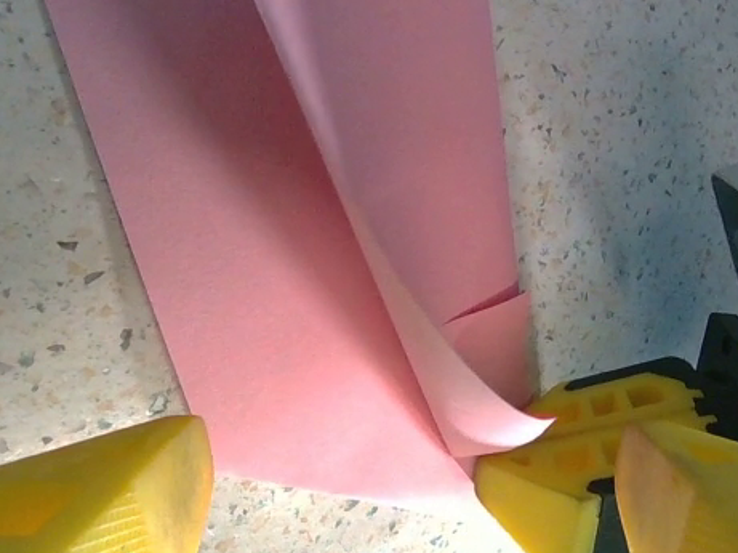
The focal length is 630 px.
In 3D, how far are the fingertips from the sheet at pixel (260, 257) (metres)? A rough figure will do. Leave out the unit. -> 0.06
